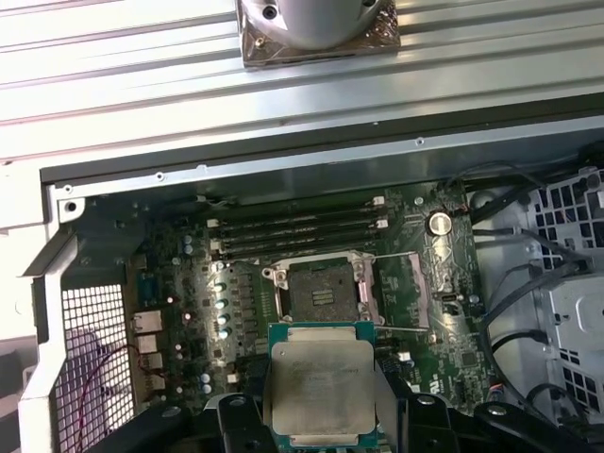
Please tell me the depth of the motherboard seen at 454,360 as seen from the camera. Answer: 33.0 centimetres
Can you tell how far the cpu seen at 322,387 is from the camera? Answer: 15.8 centimetres
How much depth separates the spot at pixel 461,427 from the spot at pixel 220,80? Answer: 27.3 centimetres
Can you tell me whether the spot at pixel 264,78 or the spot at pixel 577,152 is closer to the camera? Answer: the spot at pixel 577,152
